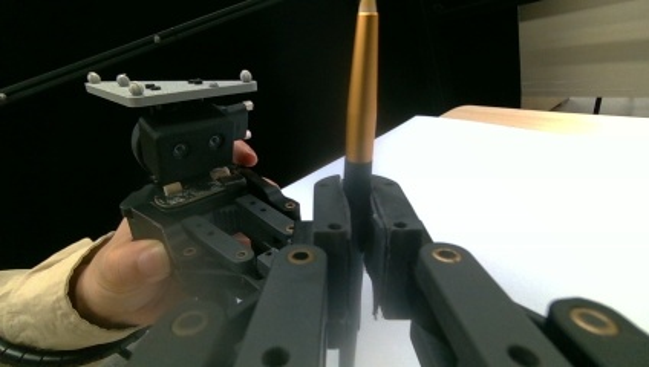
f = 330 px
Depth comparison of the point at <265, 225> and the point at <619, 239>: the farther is the point at <619, 239>.
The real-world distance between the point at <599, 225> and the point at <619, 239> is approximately 1.8 centimeters.
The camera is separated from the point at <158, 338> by 5.0 centimeters.
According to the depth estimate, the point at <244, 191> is 19.5 centimeters from the camera.
